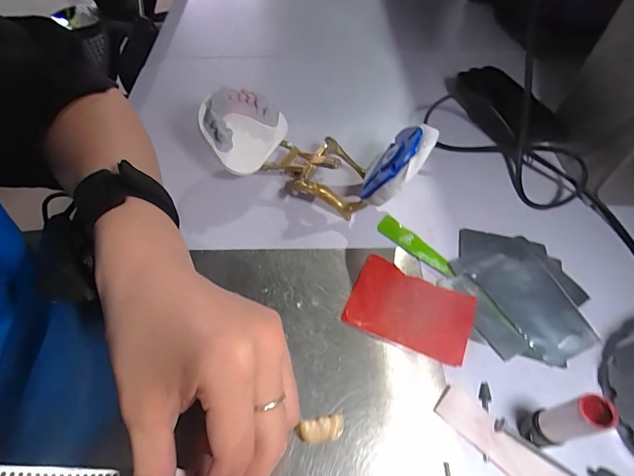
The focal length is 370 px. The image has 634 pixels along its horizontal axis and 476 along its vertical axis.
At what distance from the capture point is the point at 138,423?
174mm

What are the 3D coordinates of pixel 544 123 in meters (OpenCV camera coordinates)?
(0.213, -0.107, 0.355)

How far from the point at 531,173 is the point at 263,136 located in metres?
0.245

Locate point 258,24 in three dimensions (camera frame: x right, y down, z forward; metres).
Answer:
(-0.170, -0.617, 1.082)

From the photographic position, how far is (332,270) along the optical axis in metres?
0.280

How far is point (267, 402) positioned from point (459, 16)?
2.042 ft

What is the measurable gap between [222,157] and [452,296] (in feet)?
0.677

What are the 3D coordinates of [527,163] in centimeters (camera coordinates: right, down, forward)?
(18.9, -6.7, 34.1)

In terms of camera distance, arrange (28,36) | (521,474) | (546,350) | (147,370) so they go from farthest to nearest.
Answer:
(28,36)
(546,350)
(521,474)
(147,370)

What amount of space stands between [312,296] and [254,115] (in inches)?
6.53

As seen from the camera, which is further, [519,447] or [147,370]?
[519,447]

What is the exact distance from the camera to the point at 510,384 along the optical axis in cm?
23.5

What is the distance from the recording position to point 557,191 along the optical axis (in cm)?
33.8

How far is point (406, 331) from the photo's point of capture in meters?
0.253

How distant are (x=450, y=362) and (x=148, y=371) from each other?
181mm

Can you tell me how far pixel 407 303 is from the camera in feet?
0.872

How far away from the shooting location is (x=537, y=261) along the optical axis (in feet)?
0.934

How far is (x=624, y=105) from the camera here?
0.316 m

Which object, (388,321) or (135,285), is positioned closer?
(135,285)

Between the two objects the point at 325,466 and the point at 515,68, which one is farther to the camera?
the point at 515,68

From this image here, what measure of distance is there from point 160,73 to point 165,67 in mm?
11

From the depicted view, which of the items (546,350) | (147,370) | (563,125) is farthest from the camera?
(563,125)

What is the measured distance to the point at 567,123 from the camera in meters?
0.346
